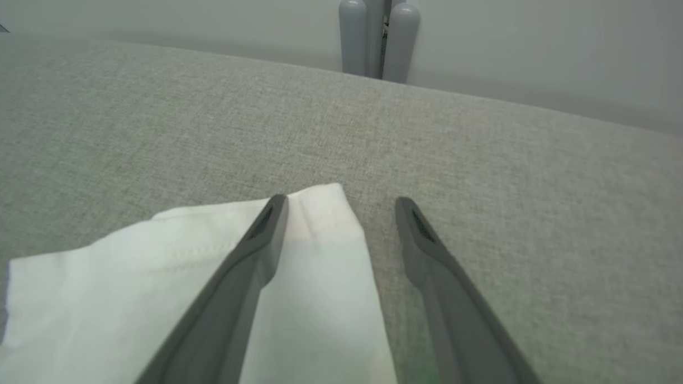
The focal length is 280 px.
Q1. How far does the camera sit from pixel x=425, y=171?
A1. 13.0 cm

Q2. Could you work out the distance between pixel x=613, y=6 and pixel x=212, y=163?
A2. 36.4 cm

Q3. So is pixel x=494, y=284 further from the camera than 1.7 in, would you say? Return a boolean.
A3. true

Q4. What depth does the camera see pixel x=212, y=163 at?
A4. 13.5 cm

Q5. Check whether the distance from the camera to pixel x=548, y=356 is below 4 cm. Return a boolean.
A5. false

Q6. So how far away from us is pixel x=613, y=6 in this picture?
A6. 23.0 cm

